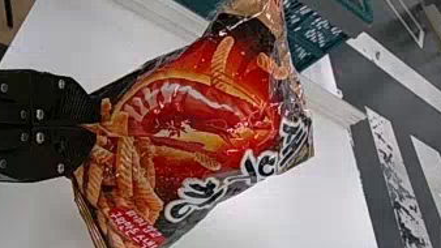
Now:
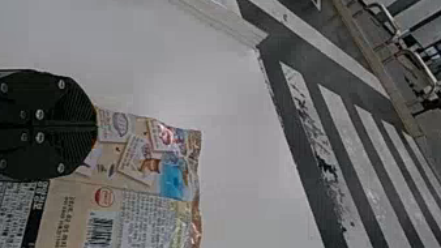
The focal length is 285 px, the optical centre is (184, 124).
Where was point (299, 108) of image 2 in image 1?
[384, 163]
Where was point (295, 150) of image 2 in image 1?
[373, 213]
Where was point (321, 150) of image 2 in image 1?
[407, 217]
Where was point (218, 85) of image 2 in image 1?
[303, 185]
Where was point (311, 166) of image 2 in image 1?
[393, 237]
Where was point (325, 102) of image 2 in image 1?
[418, 158]
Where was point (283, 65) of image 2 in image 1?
[369, 112]
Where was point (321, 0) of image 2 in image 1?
[425, 36]
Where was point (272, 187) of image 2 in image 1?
out of view
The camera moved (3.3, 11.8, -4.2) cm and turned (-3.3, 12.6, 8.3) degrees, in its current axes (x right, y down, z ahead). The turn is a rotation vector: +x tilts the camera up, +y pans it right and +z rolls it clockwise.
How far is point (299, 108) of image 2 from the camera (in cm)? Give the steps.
In image 1: (384, 163)
Lens distortion: small
Without the rotation = (384, 163) rotated by (3.3, -12.6, -8.3) degrees = (303, 121)
Parallax in y = 121 - 108 = 13 px
Pixels from centre = 121 - 124 = -3 px
Depth = (focal length · move down - pixels from centre · move ahead) / parallax = (285 · 11.8 - (-3) · (-4.2)) / 13 = (3363 - 12.6) / 13 = 3350.4 / 13 = 257.7 cm
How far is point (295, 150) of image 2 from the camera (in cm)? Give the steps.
In image 1: (373, 213)
Lens distortion: small
Without the rotation = (373, 213) rotated by (3.3, -12.6, -8.3) degrees = (300, 166)
Parallax in y = 166 - 150 = 16 px
Pixels from centre = 166 - 124 = 42 px
Depth = (focal length · move down - pixels from centre · move ahead) / parallax = (285 · 11.8 - 42 · (-4.2)) / 16 = (3363 - (-176.4)) / 16 = 3539.4 / 16 = 221.2 cm
